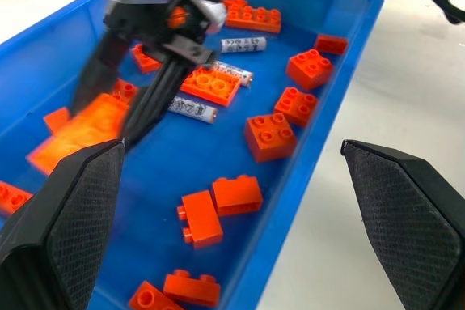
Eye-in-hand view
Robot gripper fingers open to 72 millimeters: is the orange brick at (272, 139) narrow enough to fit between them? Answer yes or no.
yes
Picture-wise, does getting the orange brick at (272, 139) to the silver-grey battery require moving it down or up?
up
